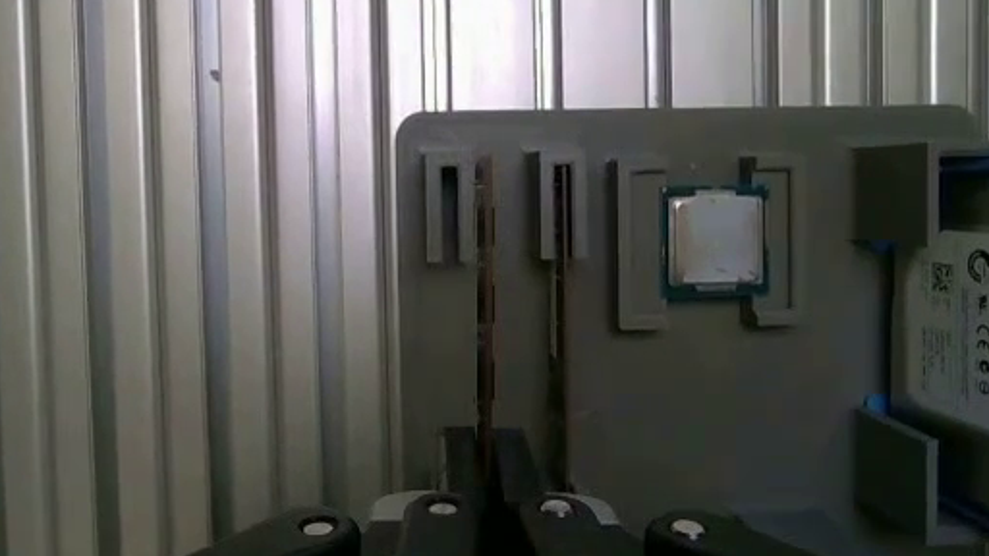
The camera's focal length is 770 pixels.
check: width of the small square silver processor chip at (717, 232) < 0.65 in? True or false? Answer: False.
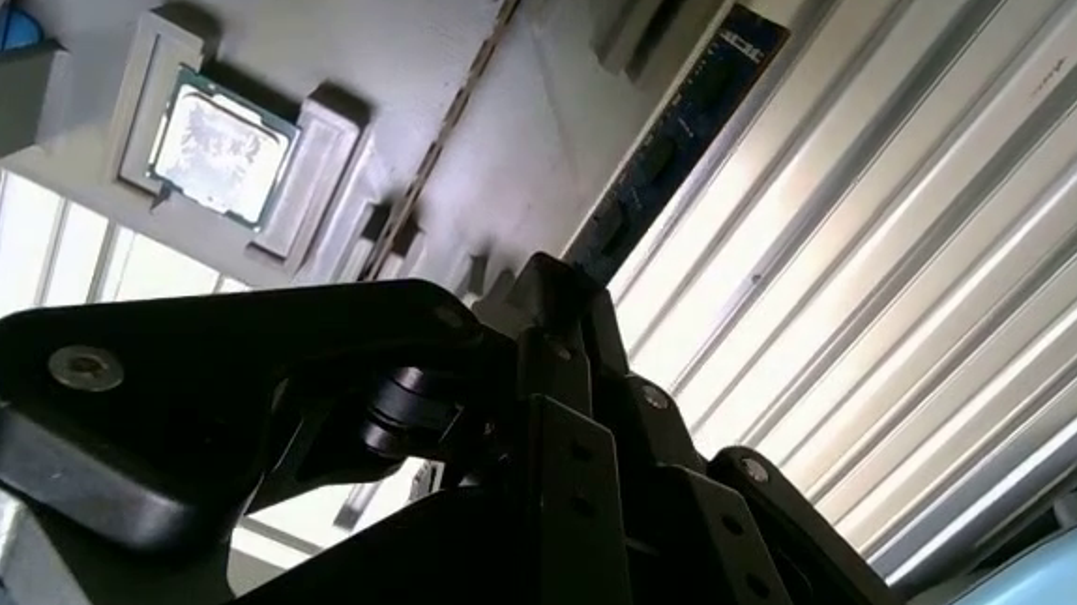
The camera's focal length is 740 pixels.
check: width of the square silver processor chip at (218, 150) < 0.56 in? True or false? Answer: False.
